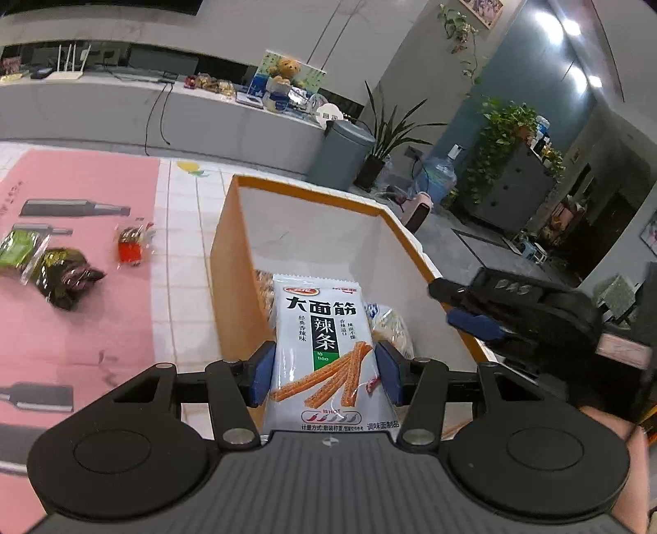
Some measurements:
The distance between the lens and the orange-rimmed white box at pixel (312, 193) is 34.5 centimeters.
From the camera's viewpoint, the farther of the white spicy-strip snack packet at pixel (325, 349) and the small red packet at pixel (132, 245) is the small red packet.
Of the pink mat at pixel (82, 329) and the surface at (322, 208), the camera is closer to the pink mat at pixel (82, 329).
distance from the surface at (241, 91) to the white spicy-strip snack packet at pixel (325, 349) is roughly 168.4 centimeters
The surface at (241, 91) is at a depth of 139.3 centimeters.
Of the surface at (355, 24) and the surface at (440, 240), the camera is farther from the surface at (440, 240).
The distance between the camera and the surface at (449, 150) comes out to 219.3 centimeters.
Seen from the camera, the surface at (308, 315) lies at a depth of 14.7 centimeters.
